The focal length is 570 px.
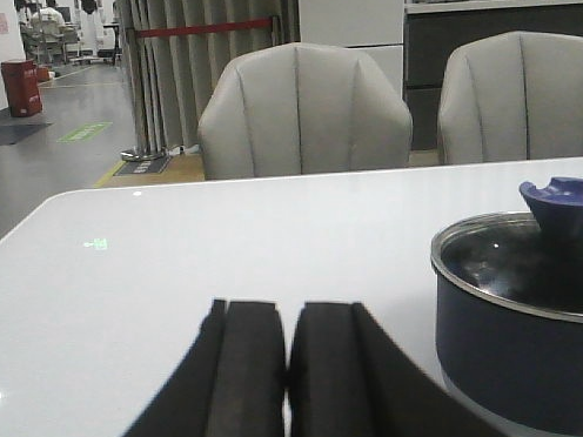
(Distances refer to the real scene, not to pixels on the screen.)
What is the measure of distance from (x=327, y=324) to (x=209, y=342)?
2.2 cm

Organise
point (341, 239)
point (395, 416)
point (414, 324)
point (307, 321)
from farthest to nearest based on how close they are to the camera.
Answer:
point (341, 239) > point (414, 324) > point (307, 321) > point (395, 416)

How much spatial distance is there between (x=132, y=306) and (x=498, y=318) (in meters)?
0.340

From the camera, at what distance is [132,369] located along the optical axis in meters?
0.452

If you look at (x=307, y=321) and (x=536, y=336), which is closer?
(x=307, y=321)

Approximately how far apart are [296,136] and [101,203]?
2.053 feet

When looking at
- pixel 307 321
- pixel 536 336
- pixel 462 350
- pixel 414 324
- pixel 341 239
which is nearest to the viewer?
pixel 307 321

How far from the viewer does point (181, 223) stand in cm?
73.8

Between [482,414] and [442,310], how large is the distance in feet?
0.227

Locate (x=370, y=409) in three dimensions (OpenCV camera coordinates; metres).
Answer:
(0.012, 0.029, 0.089)

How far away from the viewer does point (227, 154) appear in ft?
4.144

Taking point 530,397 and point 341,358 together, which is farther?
point 530,397

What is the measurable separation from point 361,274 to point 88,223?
381 mm

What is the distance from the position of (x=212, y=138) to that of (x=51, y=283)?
681 millimetres

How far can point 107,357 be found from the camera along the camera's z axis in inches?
18.49

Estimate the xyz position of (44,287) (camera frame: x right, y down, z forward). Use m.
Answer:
(-0.252, 0.070, 0.593)

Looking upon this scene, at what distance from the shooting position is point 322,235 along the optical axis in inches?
26.73

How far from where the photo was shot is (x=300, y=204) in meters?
0.781

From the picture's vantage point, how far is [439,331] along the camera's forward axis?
417 mm

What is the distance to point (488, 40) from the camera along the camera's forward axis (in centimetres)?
133.5

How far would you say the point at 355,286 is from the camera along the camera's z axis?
0.556 m

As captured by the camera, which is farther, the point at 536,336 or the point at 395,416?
the point at 536,336

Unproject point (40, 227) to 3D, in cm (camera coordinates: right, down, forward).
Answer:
(-32.6, 1.1, 75.4)
